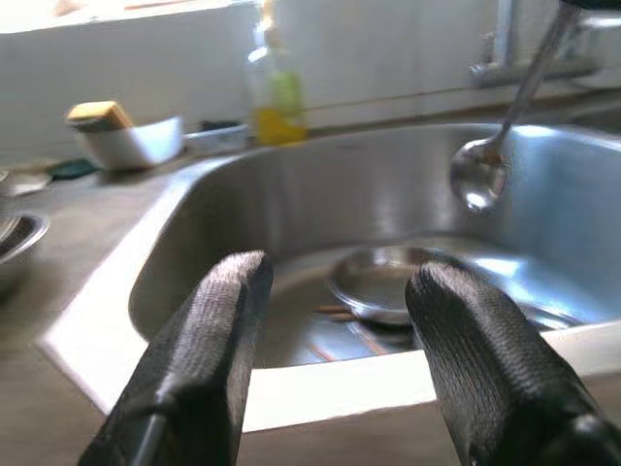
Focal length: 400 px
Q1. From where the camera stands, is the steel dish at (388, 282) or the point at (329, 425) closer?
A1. the point at (329, 425)

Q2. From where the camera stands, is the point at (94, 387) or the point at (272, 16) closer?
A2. the point at (94, 387)

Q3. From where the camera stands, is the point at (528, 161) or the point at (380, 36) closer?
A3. the point at (528, 161)

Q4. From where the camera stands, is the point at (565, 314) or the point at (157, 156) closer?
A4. the point at (565, 314)

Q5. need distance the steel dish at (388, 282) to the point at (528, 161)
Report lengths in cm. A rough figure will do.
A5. 23 centimetres

